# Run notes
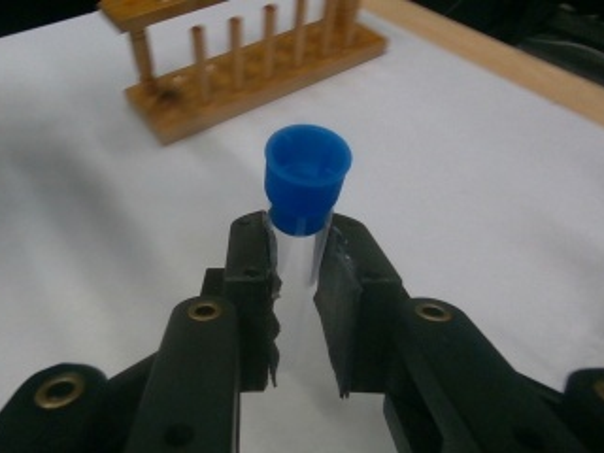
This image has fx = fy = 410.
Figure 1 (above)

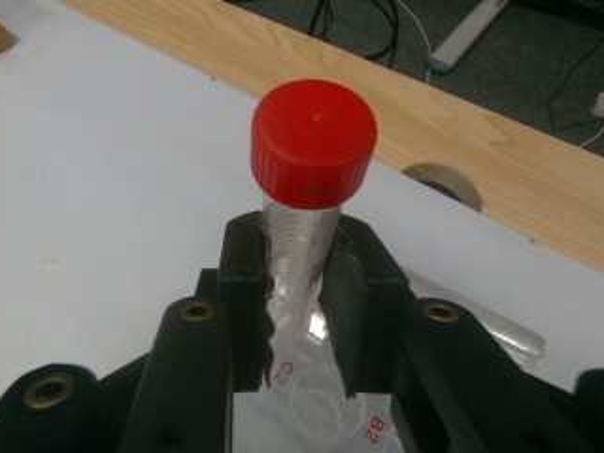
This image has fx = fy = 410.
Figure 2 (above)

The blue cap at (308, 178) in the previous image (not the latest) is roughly 0.5 inches across.
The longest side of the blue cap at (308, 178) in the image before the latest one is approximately 0.8 inches.
